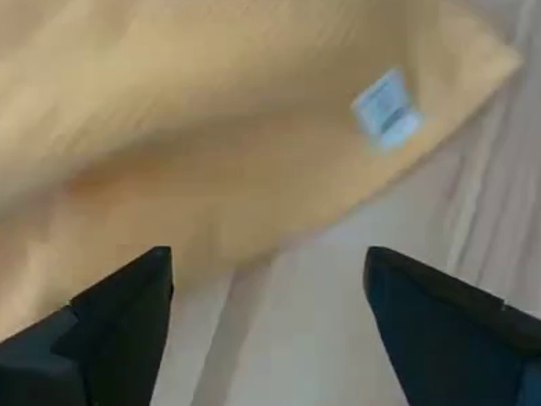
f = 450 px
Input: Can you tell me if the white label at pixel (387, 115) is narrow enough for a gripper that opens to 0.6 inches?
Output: no
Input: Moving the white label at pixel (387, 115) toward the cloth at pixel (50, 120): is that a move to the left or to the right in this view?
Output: left
